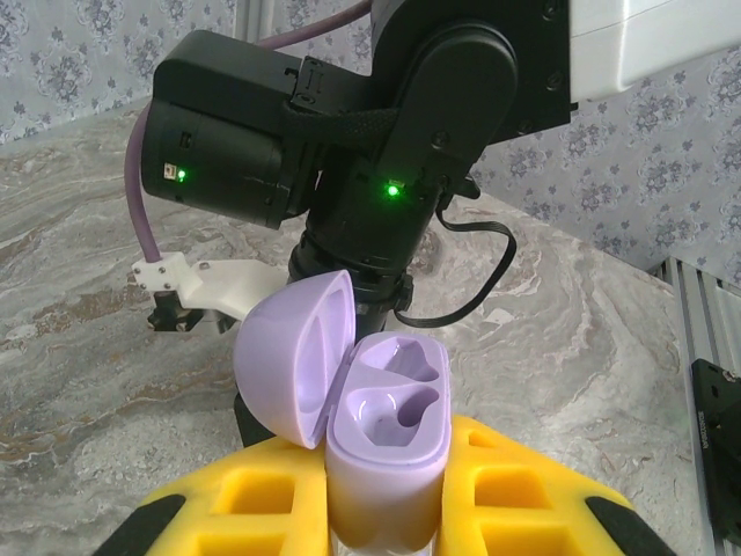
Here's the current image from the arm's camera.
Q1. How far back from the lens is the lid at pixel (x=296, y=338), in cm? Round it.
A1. It's roughly 7 cm from the lens.

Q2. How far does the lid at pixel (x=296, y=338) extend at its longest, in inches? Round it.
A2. 1 in end to end.

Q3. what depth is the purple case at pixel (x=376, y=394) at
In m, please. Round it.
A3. About 0.08 m from the camera.

